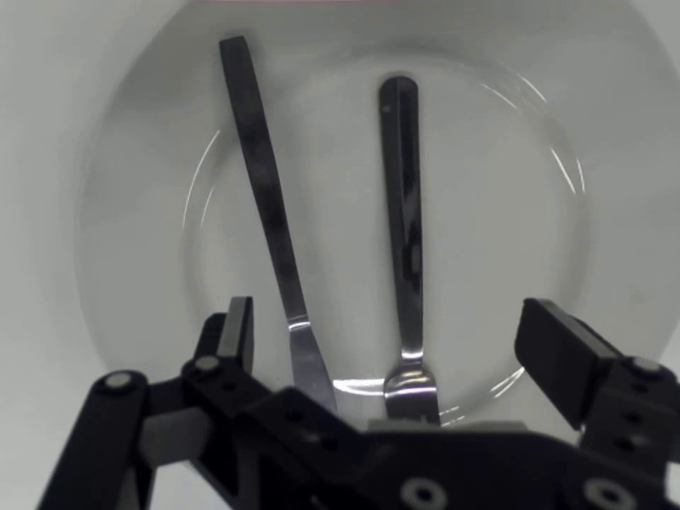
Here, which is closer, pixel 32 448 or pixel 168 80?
pixel 168 80

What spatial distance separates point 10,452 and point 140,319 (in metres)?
0.110

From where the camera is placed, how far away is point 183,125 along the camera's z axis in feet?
0.625

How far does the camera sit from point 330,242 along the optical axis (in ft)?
0.717

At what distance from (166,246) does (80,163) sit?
5.1 centimetres

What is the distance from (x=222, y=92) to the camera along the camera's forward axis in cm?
18.9

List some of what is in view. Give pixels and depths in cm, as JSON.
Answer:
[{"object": "white plate", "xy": [635, 227], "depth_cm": 22.7}, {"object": "knife", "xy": [265, 180], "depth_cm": 18.9}, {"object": "fork", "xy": [404, 185], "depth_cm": 21.2}]

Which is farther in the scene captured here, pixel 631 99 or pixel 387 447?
pixel 631 99

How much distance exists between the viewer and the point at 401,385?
235 millimetres

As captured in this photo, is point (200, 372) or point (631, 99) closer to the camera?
point (200, 372)

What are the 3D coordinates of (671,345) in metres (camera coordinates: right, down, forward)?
(0.167, 0.046, 0.266)

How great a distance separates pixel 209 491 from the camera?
245 mm

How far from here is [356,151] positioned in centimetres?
21.0

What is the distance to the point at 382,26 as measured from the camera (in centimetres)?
19.6

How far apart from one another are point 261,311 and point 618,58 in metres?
0.179

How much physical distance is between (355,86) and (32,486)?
0.250m

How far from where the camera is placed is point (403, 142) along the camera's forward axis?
208 mm

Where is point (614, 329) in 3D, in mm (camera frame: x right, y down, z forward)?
(124, 34, 237)
